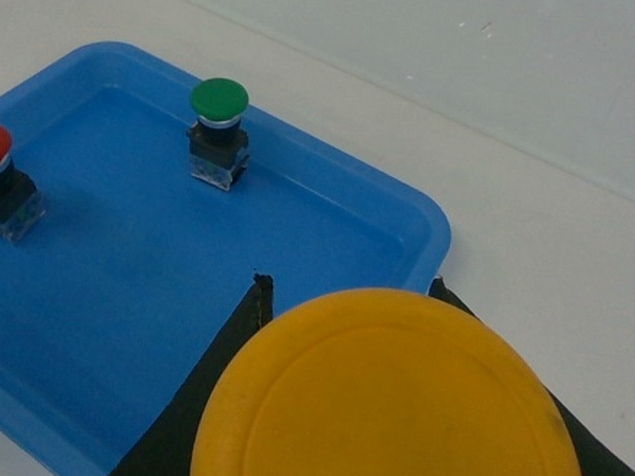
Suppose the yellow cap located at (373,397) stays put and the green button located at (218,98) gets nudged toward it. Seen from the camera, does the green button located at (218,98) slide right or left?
right

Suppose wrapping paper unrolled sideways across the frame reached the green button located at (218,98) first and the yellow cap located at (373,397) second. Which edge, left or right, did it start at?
left

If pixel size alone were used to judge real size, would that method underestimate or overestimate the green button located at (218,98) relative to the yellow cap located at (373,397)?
underestimate

